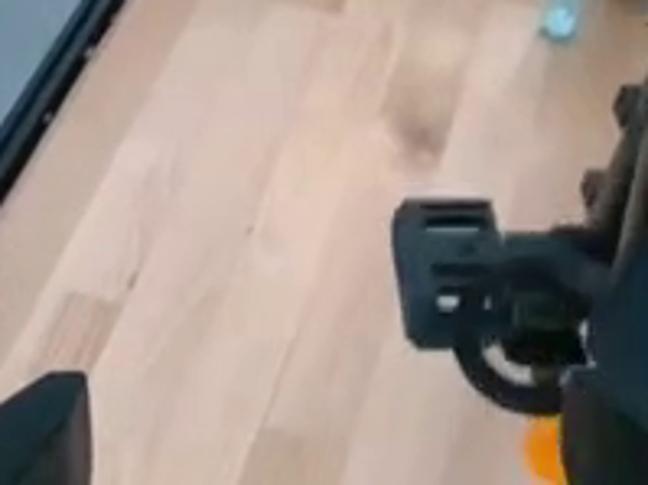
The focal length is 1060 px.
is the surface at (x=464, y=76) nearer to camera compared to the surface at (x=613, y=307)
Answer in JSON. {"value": false}
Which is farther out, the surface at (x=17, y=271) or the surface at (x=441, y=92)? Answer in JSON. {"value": "surface at (x=441, y=92)"}
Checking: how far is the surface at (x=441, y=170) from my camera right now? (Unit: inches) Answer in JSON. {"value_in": 25.4}
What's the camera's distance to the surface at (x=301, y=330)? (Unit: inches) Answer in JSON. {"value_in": 22.6}
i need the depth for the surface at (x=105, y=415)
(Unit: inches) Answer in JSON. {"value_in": 21.2}
